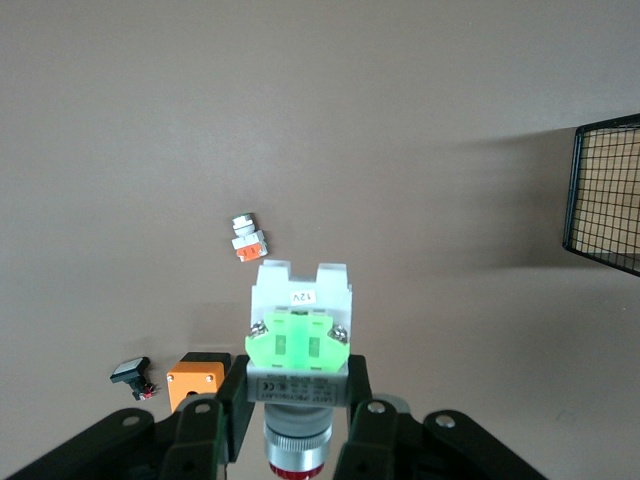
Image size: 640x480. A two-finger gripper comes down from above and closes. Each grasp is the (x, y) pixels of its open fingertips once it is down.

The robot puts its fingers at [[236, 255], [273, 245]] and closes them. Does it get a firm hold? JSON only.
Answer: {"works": true}

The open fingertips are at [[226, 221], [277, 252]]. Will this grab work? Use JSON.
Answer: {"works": true}

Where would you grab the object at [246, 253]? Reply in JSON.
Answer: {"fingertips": [[230, 241], [270, 230]]}

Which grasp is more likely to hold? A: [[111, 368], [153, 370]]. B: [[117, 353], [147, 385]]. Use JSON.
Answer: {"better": "A", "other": "finger_hits_object"}

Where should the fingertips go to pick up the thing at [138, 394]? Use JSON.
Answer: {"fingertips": [[133, 355], [147, 401]]}

